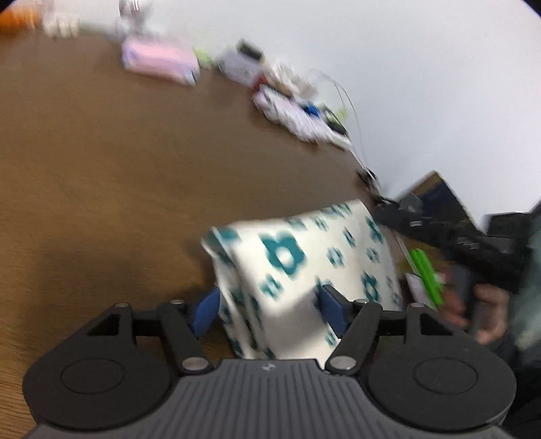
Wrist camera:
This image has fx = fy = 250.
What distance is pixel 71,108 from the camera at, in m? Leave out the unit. 0.195
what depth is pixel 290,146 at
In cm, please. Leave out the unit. 47.5
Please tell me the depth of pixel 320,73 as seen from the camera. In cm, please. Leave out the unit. 65.6
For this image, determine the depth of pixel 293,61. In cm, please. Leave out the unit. 61.3
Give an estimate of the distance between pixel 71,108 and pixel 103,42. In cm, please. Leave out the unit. 31.1
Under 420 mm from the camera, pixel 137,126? yes
